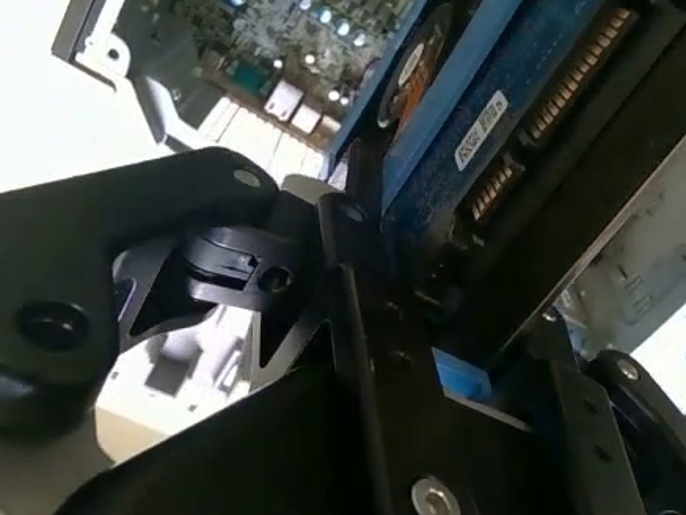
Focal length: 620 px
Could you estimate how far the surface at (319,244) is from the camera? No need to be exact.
~11 centimetres
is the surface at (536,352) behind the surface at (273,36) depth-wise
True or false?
false
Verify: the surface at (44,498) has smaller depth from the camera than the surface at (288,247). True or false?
true
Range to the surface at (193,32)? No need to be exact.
~43 centimetres
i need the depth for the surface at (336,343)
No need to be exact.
~9 centimetres
